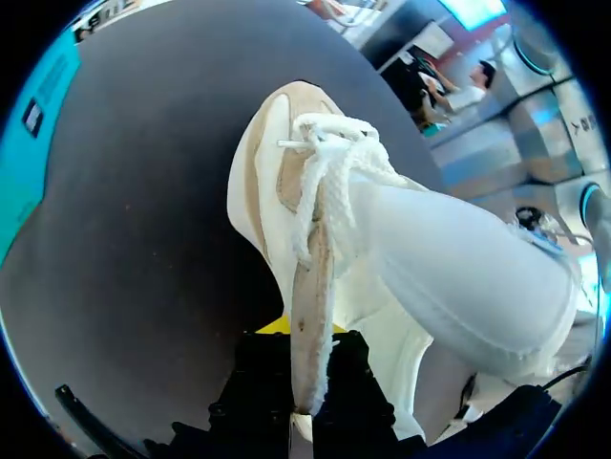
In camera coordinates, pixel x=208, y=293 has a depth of 0.162m.
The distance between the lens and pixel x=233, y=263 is 0.175m.
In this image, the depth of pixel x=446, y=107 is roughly 1.133m.
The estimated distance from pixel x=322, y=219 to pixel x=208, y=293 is 0.136m.
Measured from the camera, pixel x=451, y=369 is 0.296m away.
